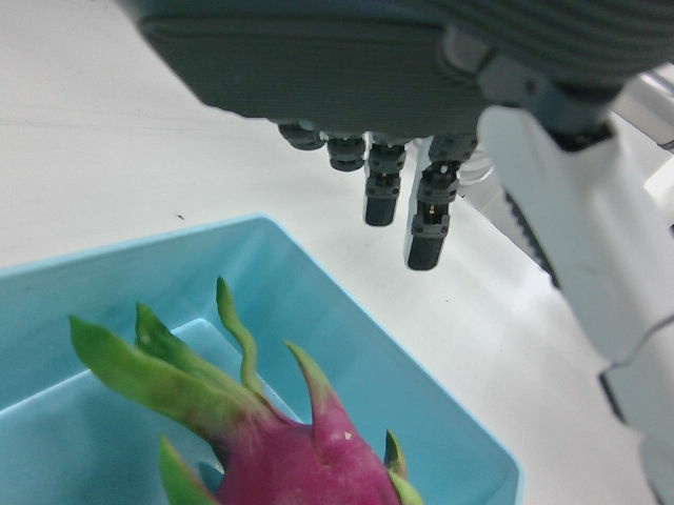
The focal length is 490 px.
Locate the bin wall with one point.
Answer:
[421,420]

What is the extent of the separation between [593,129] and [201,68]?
8.1 cm

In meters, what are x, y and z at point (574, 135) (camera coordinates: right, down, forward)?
(0.044, -0.022, 0.091)

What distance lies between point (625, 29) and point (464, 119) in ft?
0.14

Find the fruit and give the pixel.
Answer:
[296,458]

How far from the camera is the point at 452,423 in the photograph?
1.109ft

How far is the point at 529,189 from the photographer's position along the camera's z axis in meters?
0.10

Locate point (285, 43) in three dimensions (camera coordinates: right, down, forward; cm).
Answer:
(-1.1, -4.2, 9.8)

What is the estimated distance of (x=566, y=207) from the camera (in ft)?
0.32

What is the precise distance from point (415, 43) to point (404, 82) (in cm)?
1.0

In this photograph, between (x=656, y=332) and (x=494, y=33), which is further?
(x=656, y=332)

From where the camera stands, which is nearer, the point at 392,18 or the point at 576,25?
the point at 576,25

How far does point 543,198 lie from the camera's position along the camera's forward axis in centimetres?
9.9

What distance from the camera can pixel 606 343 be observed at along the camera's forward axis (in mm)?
100

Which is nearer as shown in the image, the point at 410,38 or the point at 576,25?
the point at 576,25

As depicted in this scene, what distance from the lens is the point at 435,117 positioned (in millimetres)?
115

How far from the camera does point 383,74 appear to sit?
103 millimetres

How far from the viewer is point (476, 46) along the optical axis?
8.9cm
